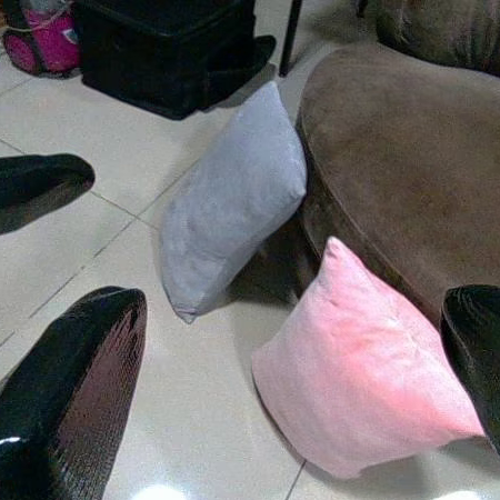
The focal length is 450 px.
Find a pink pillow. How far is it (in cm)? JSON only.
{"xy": [356, 372], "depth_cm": 51.0}
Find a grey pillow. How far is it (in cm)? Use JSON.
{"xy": [229, 193], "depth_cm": 71.6}
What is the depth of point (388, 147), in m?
0.643
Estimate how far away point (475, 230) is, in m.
0.571
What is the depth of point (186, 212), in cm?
79.3
